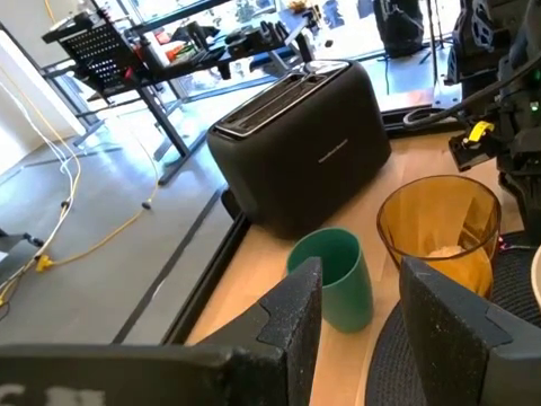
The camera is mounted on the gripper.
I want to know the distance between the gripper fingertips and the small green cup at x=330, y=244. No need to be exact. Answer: around 28 cm
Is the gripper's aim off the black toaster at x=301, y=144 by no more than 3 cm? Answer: no
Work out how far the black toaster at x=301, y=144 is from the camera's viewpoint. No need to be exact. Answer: around 47 cm
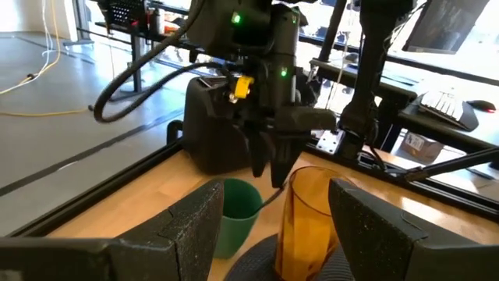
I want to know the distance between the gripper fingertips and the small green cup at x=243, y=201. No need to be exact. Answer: around 28 cm
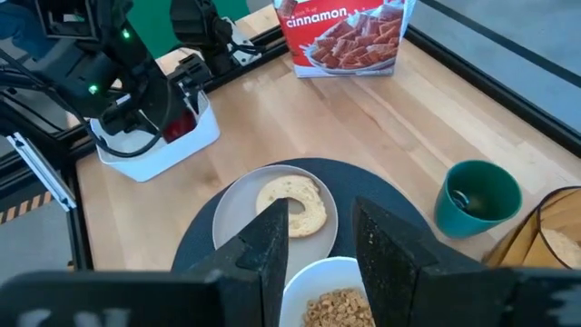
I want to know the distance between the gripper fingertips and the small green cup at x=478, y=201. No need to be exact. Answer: around 37 cm
